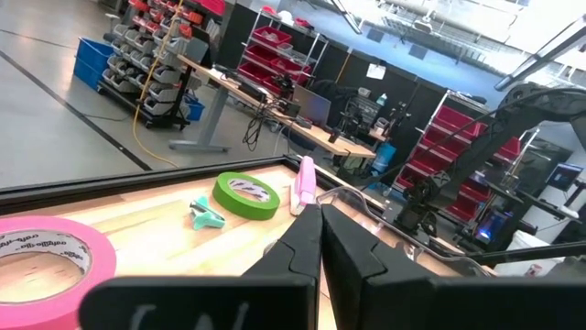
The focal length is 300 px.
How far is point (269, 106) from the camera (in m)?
2.122
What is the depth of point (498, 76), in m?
4.250
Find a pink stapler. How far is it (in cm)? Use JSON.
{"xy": [304, 183], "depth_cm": 61.1}
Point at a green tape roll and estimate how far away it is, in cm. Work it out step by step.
Pixel: (255, 210)
Opposite edges: (215, 185), (278, 208)
Size in pixels = sqrt((278 - 215)**2 + (208 - 185)**2) = 67 px
True size ~ 11.4 cm
Distance from the camera = focal length * true size / size in pixels = 300 * 11.4 / 67 = 51.0 cm
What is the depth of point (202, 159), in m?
2.823
